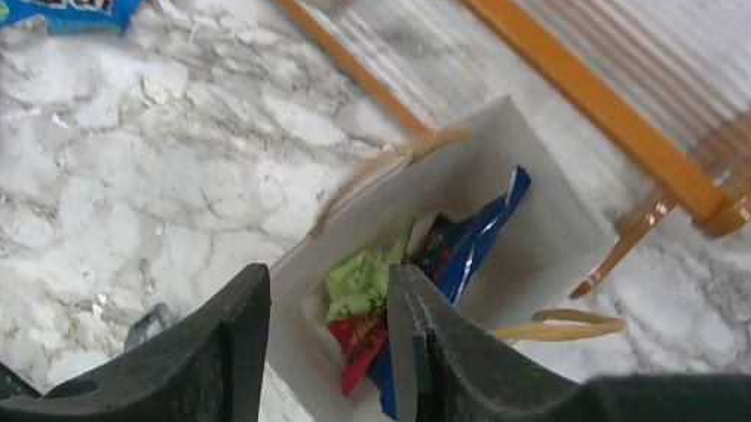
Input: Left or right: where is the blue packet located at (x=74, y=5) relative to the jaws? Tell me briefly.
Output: Left, no doubt.
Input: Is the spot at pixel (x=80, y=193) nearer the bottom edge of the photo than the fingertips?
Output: No.
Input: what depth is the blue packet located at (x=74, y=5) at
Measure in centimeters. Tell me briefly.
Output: 46.0 centimeters.
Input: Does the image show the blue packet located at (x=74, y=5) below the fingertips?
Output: No.
